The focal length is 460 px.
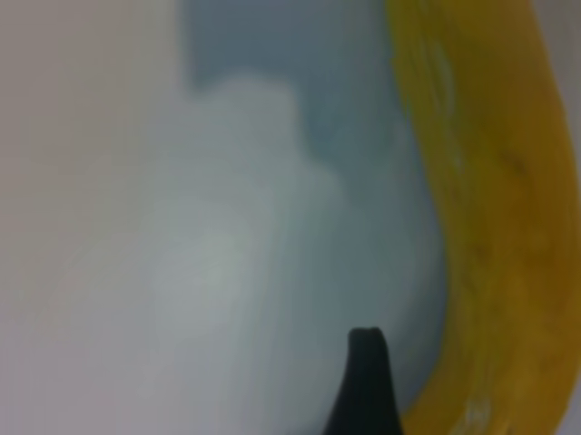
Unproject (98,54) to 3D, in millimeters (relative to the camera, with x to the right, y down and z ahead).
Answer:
(-72, -57, 175)

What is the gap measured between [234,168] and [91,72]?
0.063 m

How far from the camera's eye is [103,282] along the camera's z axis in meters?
0.195

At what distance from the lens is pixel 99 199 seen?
18.7 cm

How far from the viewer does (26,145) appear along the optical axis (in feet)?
0.594

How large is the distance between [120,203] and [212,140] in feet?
0.150

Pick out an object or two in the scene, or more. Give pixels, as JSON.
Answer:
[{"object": "banana", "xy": [490, 207]}]

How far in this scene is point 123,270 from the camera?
0.194m

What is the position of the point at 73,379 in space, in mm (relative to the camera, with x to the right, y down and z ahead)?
(-95, 74, 203)

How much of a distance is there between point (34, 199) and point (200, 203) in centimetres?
6.5

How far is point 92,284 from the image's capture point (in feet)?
0.641

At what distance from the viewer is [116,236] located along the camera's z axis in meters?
0.191

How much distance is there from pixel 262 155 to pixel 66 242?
3.46 inches

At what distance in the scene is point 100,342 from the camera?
201 mm

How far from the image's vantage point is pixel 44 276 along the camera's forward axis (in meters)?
0.195
